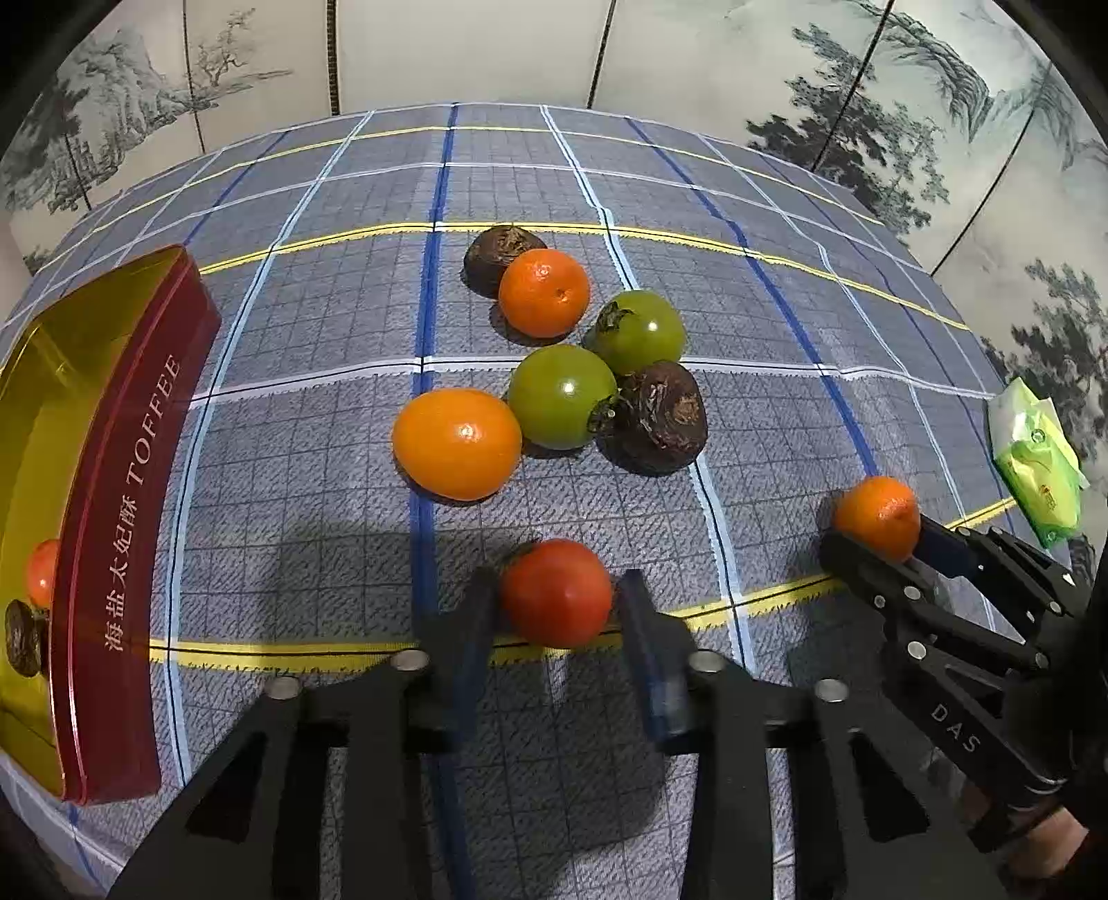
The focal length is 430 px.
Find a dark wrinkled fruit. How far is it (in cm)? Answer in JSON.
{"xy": [498, 245], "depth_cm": 17.1}
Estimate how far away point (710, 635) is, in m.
0.128
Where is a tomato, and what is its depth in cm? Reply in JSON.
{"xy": [555, 592], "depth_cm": 10.3}
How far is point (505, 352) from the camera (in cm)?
17.1
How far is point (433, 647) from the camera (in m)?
0.082
